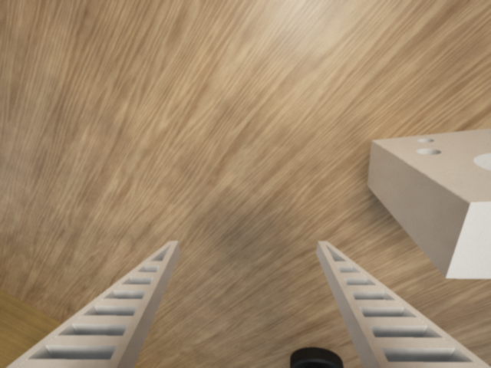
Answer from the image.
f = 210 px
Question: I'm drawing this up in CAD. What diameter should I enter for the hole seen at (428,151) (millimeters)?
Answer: 15 mm

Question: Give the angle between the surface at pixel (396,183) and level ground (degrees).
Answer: 90 degrees

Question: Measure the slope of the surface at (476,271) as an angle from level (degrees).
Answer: 0 degrees

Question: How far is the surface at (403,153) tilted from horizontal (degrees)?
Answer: 90 degrees

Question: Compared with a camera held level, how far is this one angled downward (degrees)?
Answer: 63 degrees

